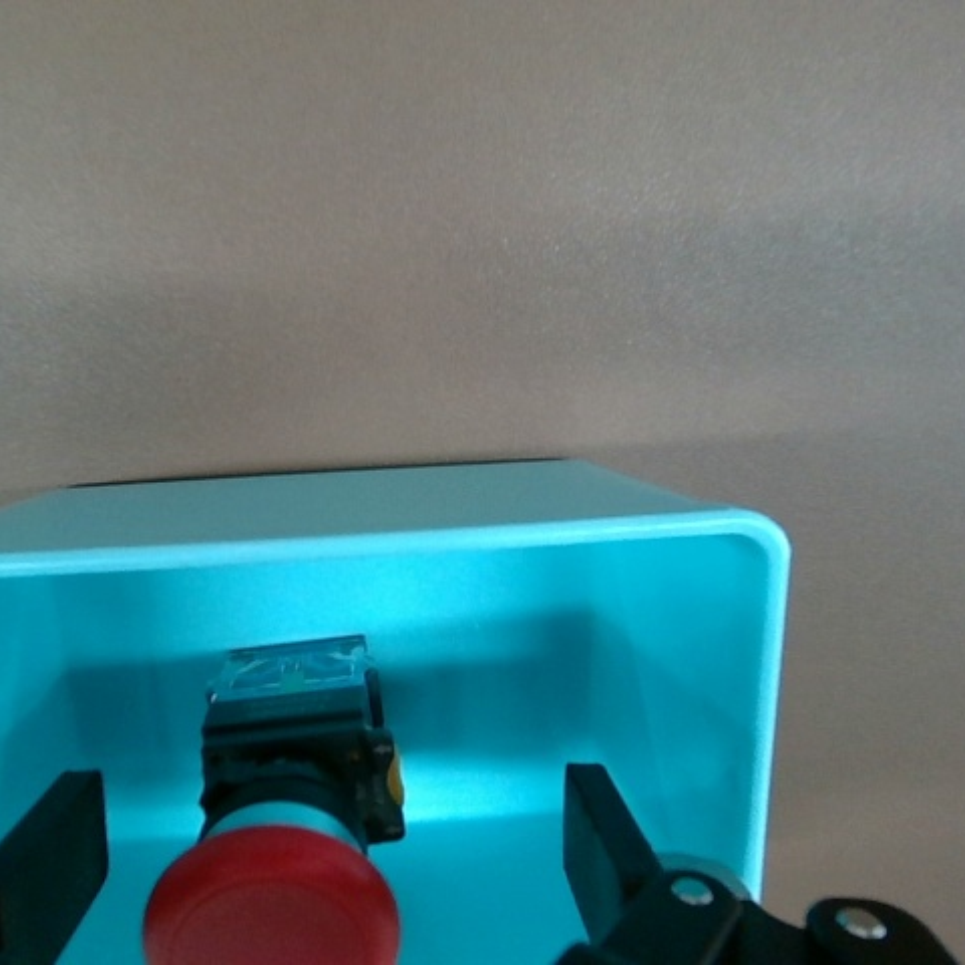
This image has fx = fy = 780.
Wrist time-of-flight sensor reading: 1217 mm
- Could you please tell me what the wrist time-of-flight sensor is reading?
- It reads 1217 mm.
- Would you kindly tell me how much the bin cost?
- I can't tell its price from a photo.
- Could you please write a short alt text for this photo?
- A red push button with a black body sits in a bright blue bin between two black gripper fingers.
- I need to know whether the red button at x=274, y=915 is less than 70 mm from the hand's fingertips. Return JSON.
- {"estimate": true}
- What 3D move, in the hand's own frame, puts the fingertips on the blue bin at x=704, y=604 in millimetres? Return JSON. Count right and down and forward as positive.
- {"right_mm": 63, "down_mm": -46, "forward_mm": -31}
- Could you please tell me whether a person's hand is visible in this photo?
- No, there isn't one.
